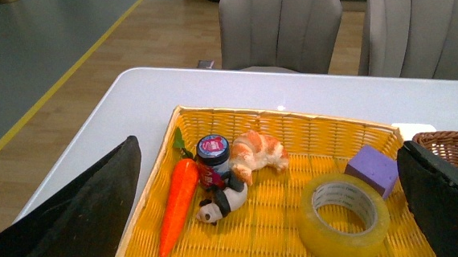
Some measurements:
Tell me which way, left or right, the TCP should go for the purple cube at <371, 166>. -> In this image, the purple cube at <371, 166> sits on the gripper's right.
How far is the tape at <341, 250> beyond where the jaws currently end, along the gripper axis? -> The remaining forward travel before the fingers are even with the tape at <341, 250> is 144 mm.
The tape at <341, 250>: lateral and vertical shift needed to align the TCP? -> In the wrist camera view, aligning the jaws with the tape at <341, 250> takes a move of 113 mm to the right and 283 mm down.
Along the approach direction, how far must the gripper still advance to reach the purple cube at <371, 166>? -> The remaining forward travel before the fingers are even with the purple cube at <371, 166> is 252 mm.
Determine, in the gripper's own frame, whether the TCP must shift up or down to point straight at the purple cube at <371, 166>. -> For pointing at the purple cube at <371, 166>, the required vertical shift in the gripper frame is down.
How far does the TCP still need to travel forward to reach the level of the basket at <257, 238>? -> The approach-axis offset between the TCP and the basket at <257, 238> is 184 mm.
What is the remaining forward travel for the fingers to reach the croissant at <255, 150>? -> Ignoring sideways offset, the croissant at <255, 150> is ahead of the fingertips along the gripper's pointing direction by 295 mm.
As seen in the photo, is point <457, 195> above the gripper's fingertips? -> No.
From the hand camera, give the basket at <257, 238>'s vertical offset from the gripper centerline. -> To line the gripper up with the basket at <257, 238> in its own frame, it must move 319 mm down.
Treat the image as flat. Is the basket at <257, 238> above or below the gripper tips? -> In the image, the basket at <257, 238> is below the gripper tips.
